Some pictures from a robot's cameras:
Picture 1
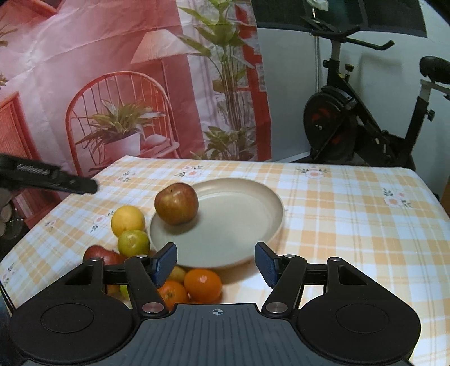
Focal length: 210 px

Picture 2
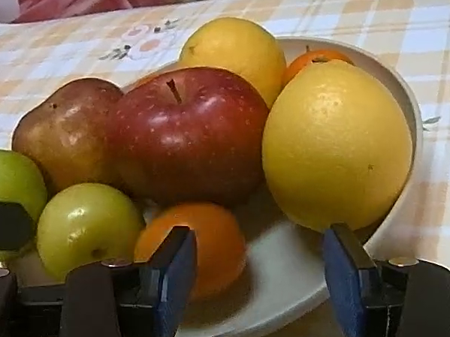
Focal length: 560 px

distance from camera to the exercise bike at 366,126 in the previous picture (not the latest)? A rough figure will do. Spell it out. Seventy-two centimetres.
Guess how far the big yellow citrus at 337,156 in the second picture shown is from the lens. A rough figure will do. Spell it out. Nineteen centimetres.
